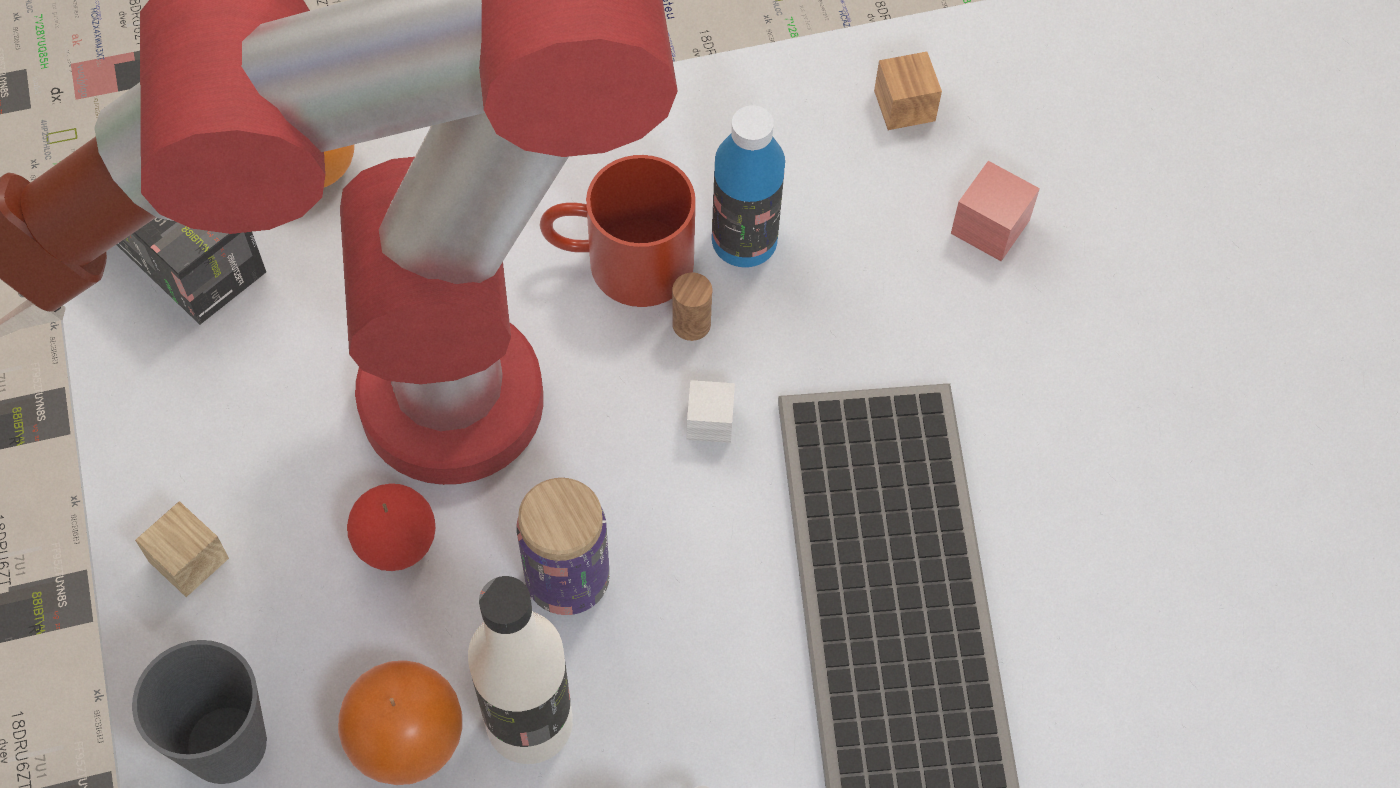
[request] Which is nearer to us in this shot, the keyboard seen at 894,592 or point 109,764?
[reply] the keyboard seen at 894,592
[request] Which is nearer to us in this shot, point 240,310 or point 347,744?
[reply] point 347,744
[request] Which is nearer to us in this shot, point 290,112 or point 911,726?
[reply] point 290,112
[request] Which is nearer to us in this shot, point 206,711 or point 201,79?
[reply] point 201,79
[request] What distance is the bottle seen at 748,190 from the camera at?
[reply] about 4.6 feet
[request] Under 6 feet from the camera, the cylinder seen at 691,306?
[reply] yes
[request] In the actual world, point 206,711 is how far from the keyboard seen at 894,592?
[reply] about 1.6 feet
